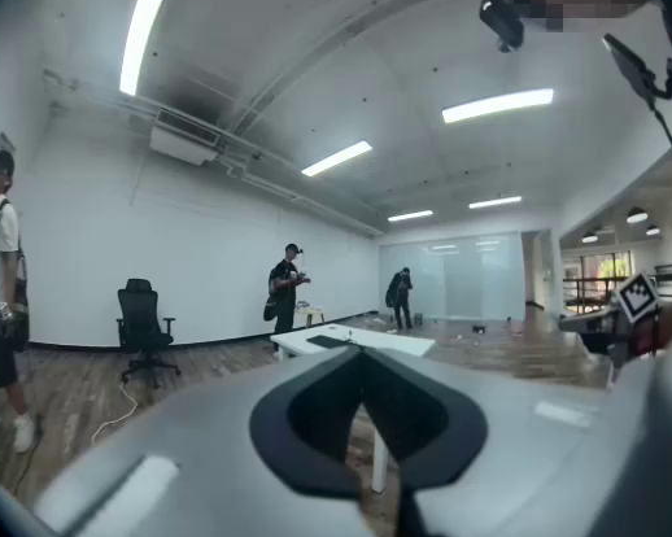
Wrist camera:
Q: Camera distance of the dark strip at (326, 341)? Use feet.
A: approx. 3.9 ft
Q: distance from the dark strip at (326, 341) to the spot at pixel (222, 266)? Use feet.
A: approx. 8.6 ft
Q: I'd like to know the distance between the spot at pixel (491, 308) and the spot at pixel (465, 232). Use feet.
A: approx. 7.2 ft
